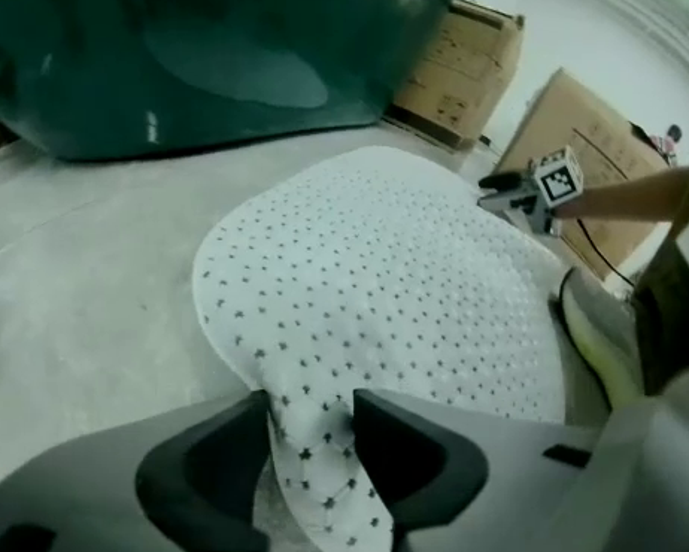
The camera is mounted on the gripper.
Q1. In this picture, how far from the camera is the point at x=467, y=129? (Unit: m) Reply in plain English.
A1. Measured from the camera, the point at x=467, y=129 is 0.696 m away.

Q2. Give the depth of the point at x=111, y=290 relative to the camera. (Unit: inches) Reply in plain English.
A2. The z-distance from the camera to the point at x=111, y=290 is 4.3 in.

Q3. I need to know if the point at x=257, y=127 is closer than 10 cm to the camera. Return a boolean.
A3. false

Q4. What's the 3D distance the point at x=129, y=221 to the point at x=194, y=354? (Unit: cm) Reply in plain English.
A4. The point at x=194, y=354 lies at a distance from the point at x=129, y=221 of about 15.2 cm.

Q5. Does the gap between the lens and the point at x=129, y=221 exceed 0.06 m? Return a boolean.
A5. true

